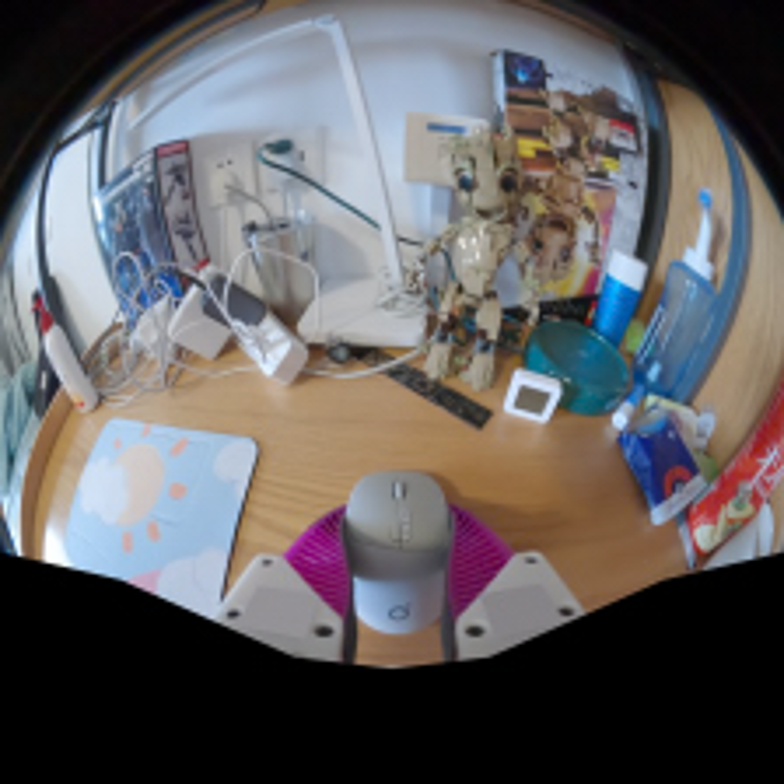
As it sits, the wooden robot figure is 21.9 cm tall.
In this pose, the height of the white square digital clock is 4.5 cm.
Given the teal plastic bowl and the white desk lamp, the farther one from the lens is the white desk lamp.
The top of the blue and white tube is 12.7 cm above the table.
